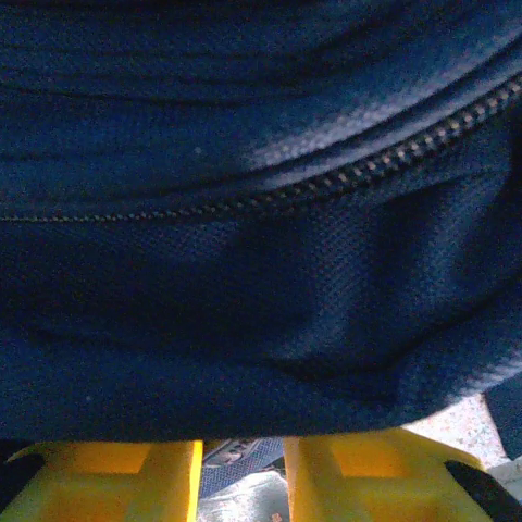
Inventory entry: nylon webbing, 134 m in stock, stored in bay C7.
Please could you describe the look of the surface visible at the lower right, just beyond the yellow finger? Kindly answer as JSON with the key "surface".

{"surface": "pale and speckled"}

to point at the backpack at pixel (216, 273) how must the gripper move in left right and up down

Left by 0.004 m / up by 0.042 m.

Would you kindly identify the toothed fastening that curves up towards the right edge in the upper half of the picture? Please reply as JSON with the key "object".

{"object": "zip"}

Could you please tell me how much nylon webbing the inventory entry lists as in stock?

The entry lists 134 m of nylon webbing in stock.

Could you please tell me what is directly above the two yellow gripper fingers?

Dark blue fabric with a zip

